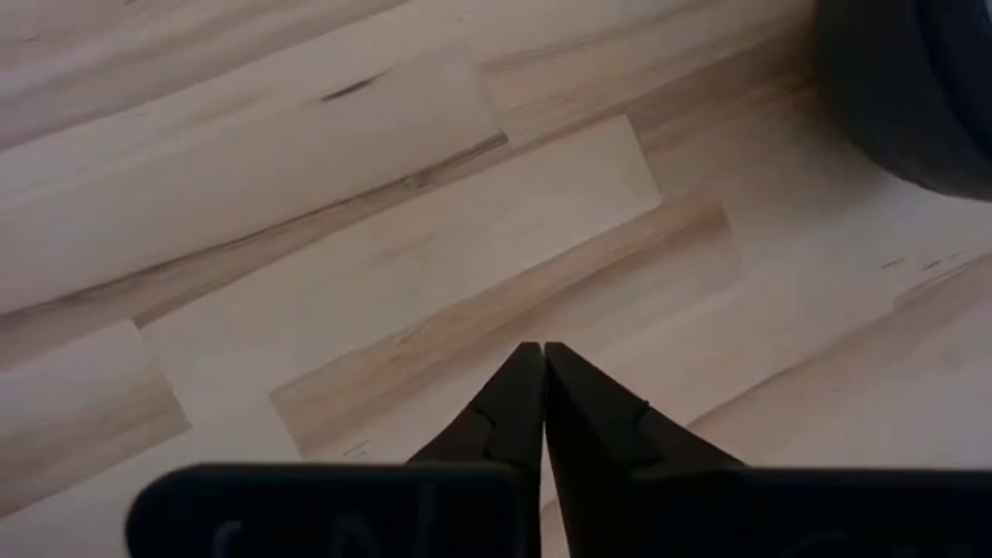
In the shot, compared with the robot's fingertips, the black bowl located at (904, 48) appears higher.
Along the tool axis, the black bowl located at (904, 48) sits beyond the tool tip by 72 millimeters.
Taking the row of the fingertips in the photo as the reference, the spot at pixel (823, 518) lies below it.
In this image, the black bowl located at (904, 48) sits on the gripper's right.
